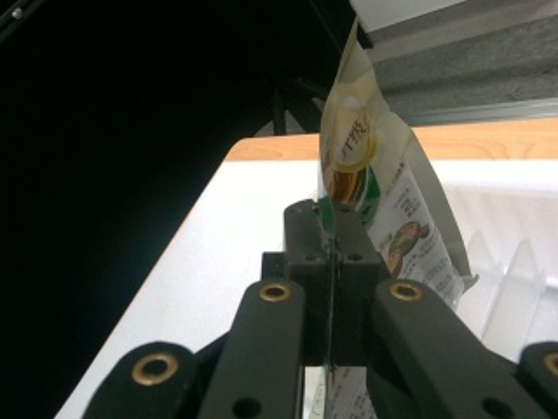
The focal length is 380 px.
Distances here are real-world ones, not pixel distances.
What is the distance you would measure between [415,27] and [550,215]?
5.551 feet

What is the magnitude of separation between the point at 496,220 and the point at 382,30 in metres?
1.789

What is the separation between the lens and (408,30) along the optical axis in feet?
5.389

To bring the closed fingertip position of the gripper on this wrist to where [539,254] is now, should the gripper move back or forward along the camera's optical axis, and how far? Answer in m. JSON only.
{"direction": "forward", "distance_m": 0.103}

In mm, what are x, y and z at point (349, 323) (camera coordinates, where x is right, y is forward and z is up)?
(15, 81, -25)

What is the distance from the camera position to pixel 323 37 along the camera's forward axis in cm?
131.4

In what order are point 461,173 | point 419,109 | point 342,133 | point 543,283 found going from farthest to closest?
point 419,109
point 461,173
point 543,283
point 342,133

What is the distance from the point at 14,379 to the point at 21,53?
2.385 feet

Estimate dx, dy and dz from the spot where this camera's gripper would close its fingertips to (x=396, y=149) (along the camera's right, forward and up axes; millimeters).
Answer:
(31, 19, 27)

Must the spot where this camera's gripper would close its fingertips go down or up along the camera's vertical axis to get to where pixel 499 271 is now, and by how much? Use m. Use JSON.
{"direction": "down", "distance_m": 0.035}

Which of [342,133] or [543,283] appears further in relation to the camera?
[543,283]

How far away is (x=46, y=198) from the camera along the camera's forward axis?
88.0 cm

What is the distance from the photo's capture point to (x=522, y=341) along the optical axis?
23.3 cm

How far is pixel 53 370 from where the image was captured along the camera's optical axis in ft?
2.951

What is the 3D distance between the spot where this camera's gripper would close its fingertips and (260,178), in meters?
0.417

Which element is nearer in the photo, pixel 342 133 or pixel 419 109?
pixel 342 133

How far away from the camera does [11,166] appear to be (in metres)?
0.832

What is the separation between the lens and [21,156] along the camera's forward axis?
0.844 m

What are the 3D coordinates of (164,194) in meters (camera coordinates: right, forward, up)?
(-0.326, 1.087, 0.042)

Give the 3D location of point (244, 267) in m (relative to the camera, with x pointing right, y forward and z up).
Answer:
(-0.039, 0.437, -0.067)

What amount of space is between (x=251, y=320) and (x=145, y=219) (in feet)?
3.442

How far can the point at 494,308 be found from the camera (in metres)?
0.192

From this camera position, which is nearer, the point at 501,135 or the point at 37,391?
the point at 501,135

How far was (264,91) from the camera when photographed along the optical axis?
4.499 feet

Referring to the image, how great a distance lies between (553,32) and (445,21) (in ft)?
1.465

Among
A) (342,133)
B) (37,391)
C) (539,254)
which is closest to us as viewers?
(342,133)

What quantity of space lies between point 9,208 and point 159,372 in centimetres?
96.5
